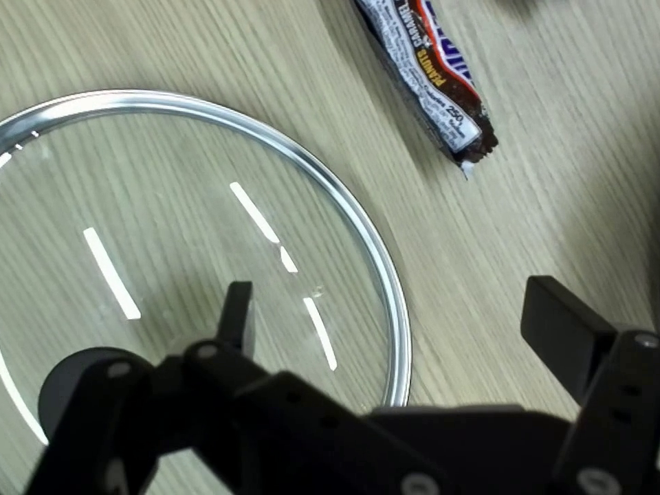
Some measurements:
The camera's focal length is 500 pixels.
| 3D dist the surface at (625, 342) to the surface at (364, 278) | 6.4 inches. |
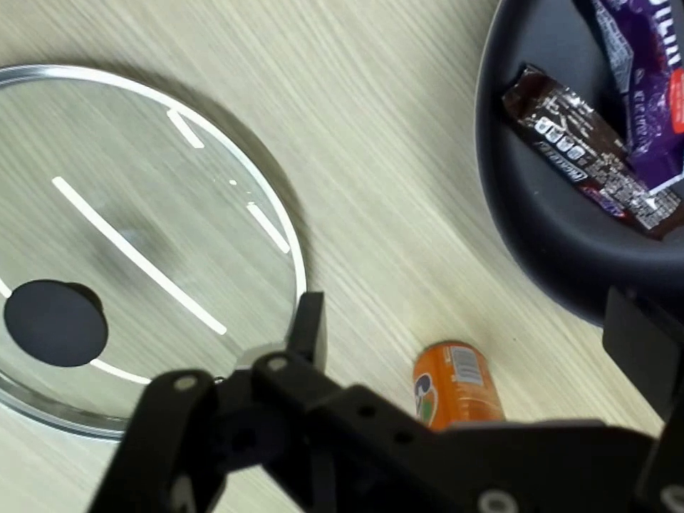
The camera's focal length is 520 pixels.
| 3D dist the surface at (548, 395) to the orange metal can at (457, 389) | 4.4 inches. |
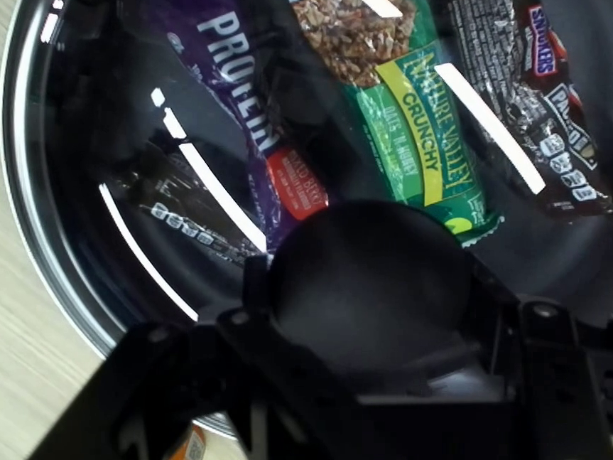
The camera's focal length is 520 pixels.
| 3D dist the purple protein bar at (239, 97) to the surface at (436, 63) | 3.1 inches. |
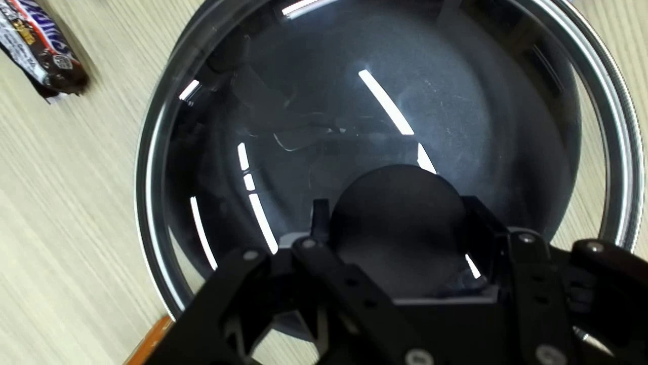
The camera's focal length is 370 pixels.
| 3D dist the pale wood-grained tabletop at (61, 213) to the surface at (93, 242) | 1.4 inches. |
